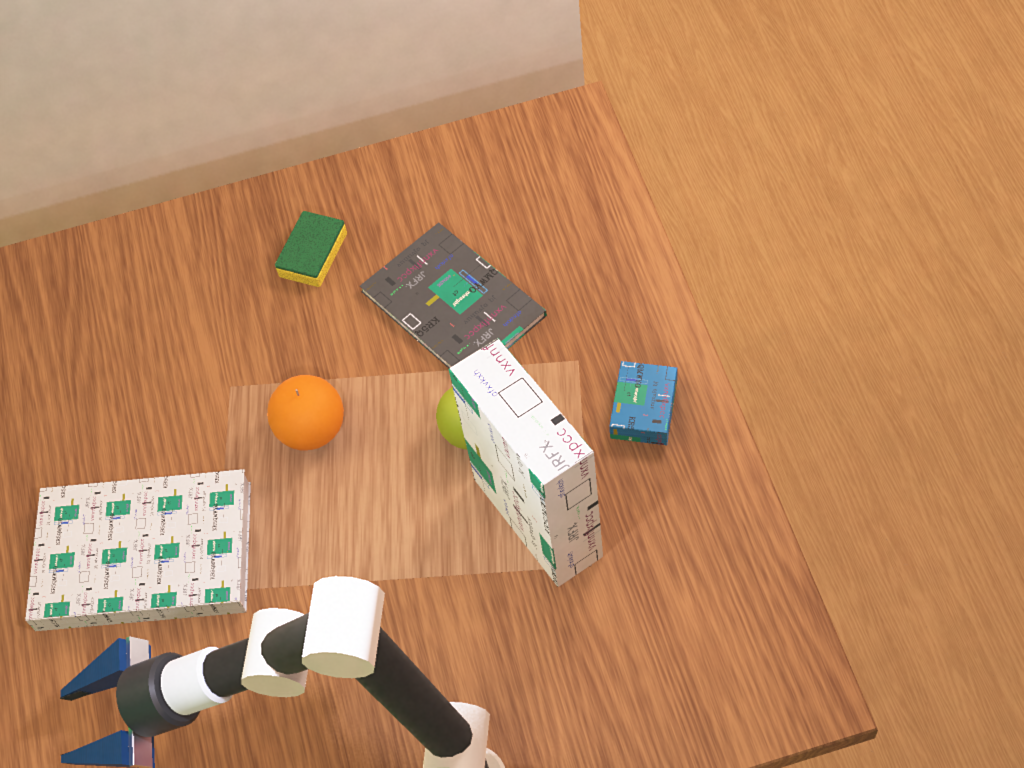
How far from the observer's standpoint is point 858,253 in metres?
2.83

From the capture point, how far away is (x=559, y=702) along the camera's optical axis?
156.4 cm

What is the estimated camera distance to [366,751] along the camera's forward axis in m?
1.55

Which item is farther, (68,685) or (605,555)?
(605,555)

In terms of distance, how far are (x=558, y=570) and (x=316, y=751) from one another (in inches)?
11.96

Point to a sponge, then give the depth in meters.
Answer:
(311, 248), 1.853 meters

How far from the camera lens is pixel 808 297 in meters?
2.79

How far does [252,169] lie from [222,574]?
70.0cm

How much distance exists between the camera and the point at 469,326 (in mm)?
1791

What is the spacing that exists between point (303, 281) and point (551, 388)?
0.34 meters

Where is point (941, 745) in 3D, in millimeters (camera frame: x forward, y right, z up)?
(2351, 650, -547)

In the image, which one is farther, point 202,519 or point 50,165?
point 50,165

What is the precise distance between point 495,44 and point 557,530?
0.80 m

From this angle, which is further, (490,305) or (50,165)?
(50,165)

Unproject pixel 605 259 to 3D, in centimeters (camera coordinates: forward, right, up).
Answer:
(183.9, 11.1, 14.7)

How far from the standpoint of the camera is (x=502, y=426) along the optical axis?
1.46 m

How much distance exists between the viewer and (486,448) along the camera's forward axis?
1.55 metres

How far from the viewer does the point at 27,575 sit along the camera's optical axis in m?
1.69
